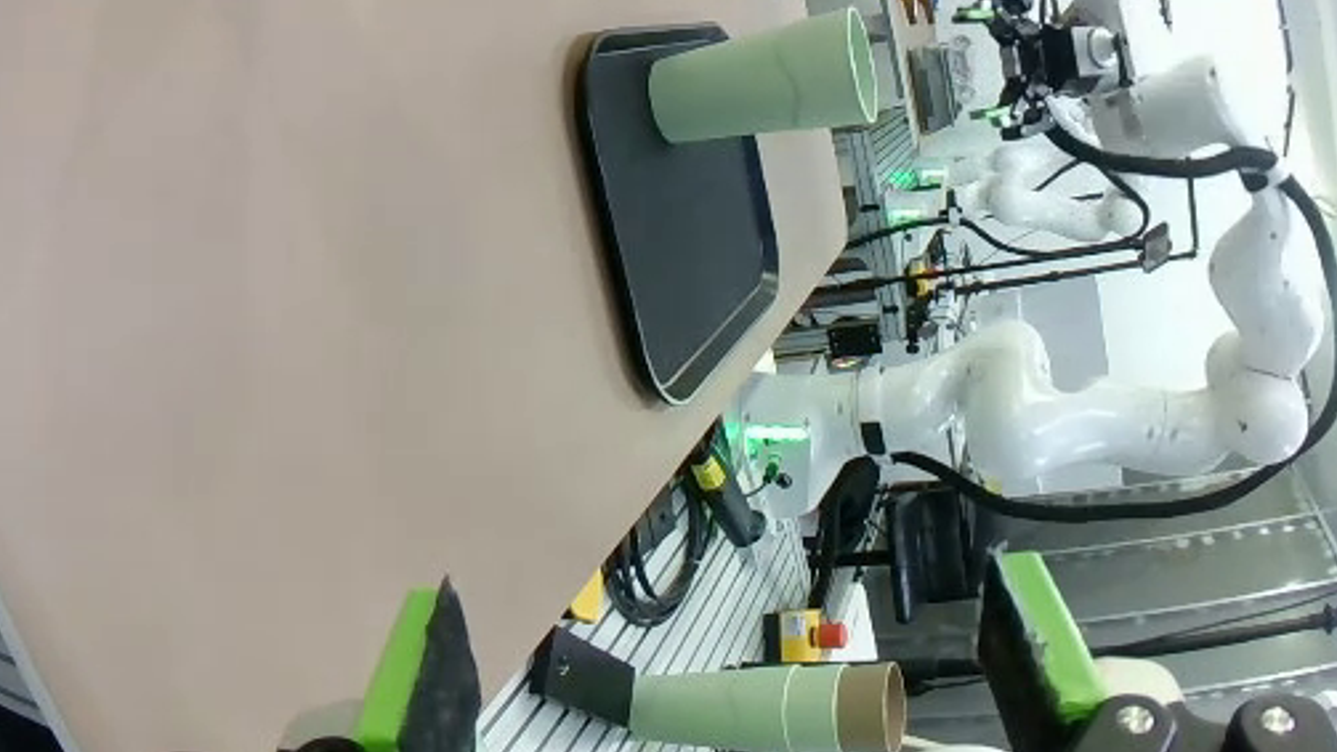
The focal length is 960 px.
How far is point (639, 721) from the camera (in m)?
0.820
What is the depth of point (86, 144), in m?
0.257
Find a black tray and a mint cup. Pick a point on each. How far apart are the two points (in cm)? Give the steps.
Black tray: pixel (679, 208), depth ≈ 72.5 cm
Mint cup: pixel (804, 75), depth ≈ 65.4 cm
Gap across the image ≈ 12.6 cm
Depth gap = 72.5 - 65.4 = 7.1 cm
Straight-line distance = √(gap across the image² + depth gap²) = √(12.6² + 7.1²) = 14.5 cm
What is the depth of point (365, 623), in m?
0.354
